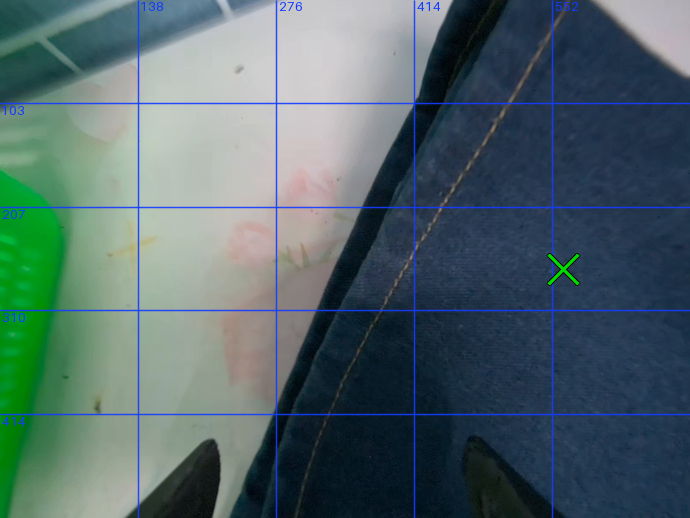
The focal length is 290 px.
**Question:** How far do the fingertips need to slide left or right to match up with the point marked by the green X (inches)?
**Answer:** 3.0 inches to the right

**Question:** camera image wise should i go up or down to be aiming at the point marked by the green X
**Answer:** up

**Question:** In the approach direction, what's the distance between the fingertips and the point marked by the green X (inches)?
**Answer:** 1.0 inches

